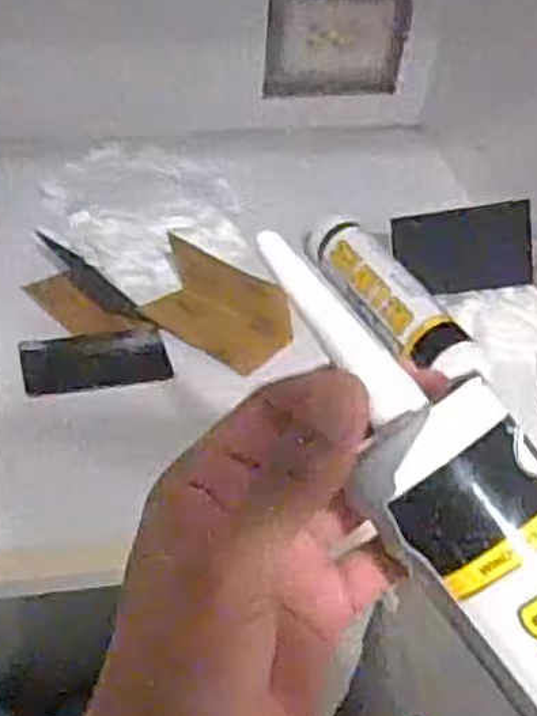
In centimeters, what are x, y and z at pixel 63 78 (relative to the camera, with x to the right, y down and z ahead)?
(-21.6, -28.6, 98.9)

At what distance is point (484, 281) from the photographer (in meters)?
0.82

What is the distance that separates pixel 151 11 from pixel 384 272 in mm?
423

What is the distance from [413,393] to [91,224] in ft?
2.02

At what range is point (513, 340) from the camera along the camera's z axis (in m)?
0.79

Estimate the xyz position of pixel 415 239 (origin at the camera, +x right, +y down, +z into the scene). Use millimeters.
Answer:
(127, -99, 824)

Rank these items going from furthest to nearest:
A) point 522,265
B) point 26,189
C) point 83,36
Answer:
point 83,36 > point 26,189 > point 522,265

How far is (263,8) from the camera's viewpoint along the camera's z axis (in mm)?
1018

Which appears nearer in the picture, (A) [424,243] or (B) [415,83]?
(A) [424,243]

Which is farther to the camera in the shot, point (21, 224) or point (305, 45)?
point (305, 45)

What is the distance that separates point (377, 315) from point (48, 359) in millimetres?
270

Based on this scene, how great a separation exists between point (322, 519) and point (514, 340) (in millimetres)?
512

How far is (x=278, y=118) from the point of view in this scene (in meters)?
1.07

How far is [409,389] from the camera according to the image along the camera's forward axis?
275 mm

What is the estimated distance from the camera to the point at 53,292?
0.77 m

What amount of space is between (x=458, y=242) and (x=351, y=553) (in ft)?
1.79

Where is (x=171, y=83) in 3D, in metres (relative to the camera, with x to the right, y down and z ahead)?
(-0.107, -0.290, 1.031)

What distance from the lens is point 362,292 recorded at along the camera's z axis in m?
0.77

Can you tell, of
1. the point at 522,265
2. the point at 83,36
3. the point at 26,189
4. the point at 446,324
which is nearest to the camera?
the point at 446,324

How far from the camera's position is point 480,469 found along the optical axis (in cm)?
25.2

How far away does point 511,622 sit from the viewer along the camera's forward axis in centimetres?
24.5

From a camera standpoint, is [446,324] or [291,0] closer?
[446,324]

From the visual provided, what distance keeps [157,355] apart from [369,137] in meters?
0.47
